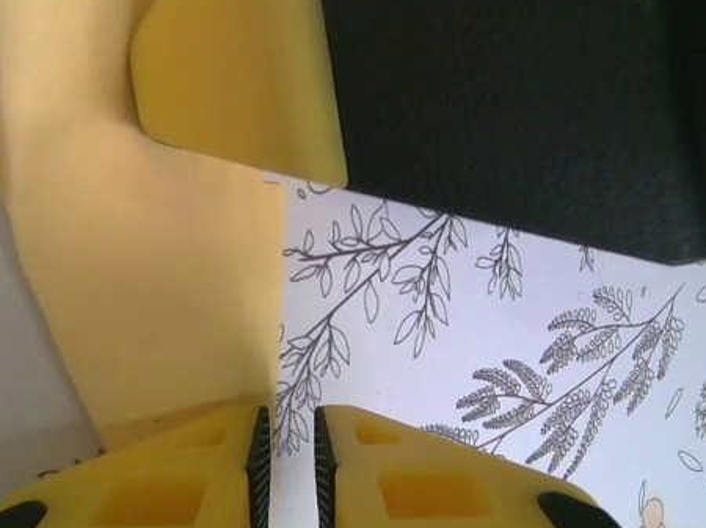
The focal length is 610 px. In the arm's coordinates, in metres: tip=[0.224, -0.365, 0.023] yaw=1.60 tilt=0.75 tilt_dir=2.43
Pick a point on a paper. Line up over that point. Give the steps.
Paper: pixel (135, 223)
Going straight down, the gripper lands at: (266, 419)
Offset right in the image ≈ -0.022 m
Offset up in the image ≈ 0.033 m
Image right, in the arm's axes = (cos(yaw), sin(yaw)) = (cos(1.60), sin(1.60)) = (-0.029, 1.000)
Image up, in the arm's axes = (-sin(yaw), cos(yaw)) = (-1.000, -0.029)
Move = offset right × image right + offset up × image up = -0.022 × (-0.029, 1.000) + 0.033 × (-1.000, -0.029) = (-0.032, -0.023) m
New position = tip + move = (0.224, -0.365) + (-0.032, -0.023) = (0.192, -0.388) m
Length of the move = √((-0.032)² + (-0.023)²) = 0.039 m
Lined up to begin with (within 0.02 m)? 0.039 ≥ 0.02, so no
